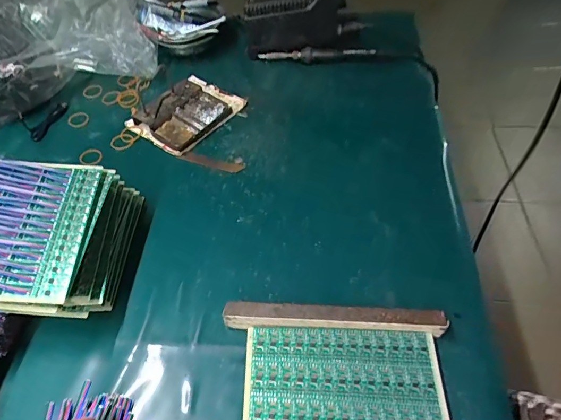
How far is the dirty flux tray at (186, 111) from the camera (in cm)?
60.3
